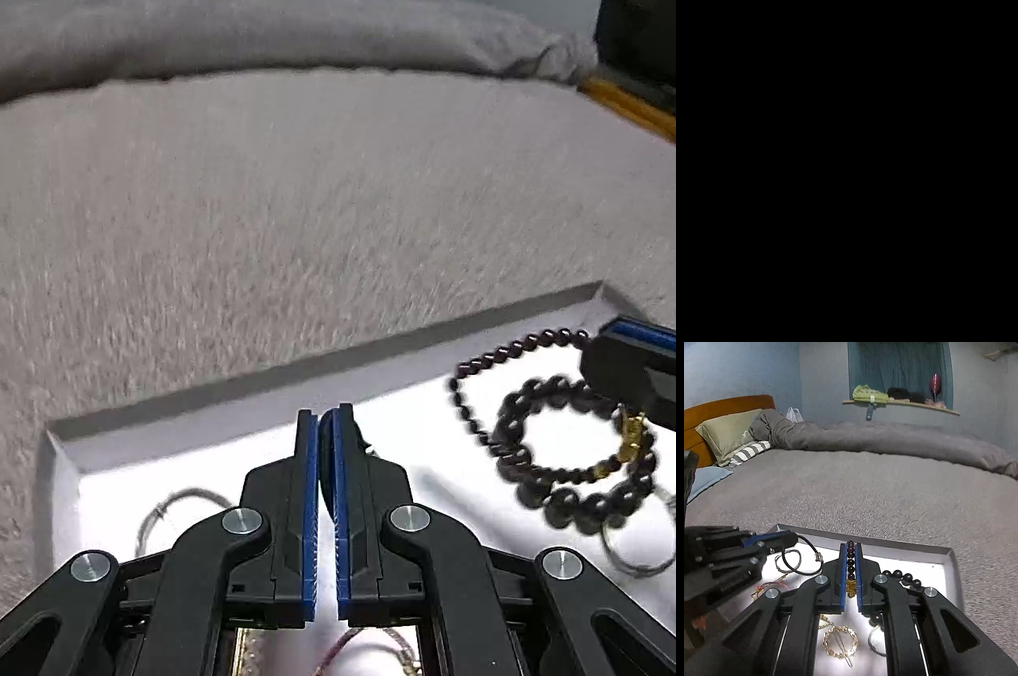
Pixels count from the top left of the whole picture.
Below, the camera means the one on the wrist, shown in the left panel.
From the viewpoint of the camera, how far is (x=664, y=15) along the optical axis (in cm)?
100.2

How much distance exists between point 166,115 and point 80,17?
26.4 centimetres

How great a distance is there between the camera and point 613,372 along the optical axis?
12.1 cm

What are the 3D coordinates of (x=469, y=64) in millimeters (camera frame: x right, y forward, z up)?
(231, 727, 466)

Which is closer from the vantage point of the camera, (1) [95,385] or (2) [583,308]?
(1) [95,385]

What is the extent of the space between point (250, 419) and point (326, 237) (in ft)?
0.53

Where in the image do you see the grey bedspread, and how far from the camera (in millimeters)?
(89, 257), 279 millimeters

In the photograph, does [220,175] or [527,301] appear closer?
[527,301]

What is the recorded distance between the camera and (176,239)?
30.3 centimetres

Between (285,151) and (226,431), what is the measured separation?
1.004 ft

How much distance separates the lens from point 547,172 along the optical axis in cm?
45.4

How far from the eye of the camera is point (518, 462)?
19.2cm

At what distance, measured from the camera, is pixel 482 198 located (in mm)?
390

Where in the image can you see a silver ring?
[638, 555]

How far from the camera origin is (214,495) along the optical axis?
0.18 metres

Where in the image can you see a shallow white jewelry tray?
(331,365)

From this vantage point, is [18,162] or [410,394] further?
[18,162]

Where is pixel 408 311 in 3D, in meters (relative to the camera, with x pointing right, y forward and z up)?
(0.039, 0.274, 0.015)

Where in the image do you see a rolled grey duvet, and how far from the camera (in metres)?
(169, 34), 0.543 metres

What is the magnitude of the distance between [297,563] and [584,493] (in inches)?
6.59

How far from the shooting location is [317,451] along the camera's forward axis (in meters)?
0.11

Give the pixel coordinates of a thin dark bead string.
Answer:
(495, 356)
